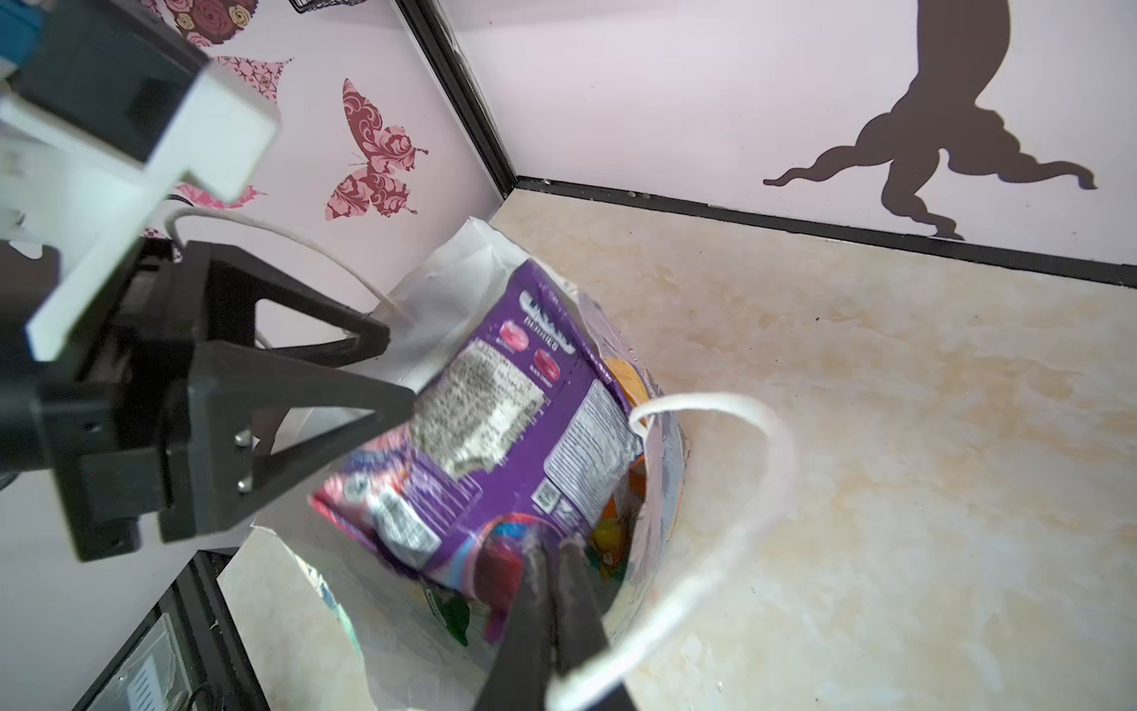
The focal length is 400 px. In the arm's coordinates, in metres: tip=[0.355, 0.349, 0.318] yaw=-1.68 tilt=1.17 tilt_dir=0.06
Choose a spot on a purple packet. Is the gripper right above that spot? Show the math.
Purple packet: pixel (511, 455)
Spot straight below the gripper: (687, 639)
Offset right in the image ≈ -0.048 m
Offset up in the image ≈ 0.061 m
Image right, in the arm's axes = (cos(yaw), sin(yaw)) = (cos(-1.68), sin(-1.68)) = (-0.109, -0.994)
Image up, in the arm's axes = (-sin(yaw), cos(yaw)) = (0.994, -0.109)
Move = offset right × image right + offset up × image up = -0.048 × (-0.109, -0.994) + 0.061 × (0.994, -0.109) = (0.066, 0.041) m
Goal = tip + move = (0.355, 0.349) + (0.066, 0.041) = (0.421, 0.390) m
Length of the move = √(0.066² + 0.041²) = 0.078 m
Lined up (within 0.02 m)? 0.078 ≥ 0.02, so no
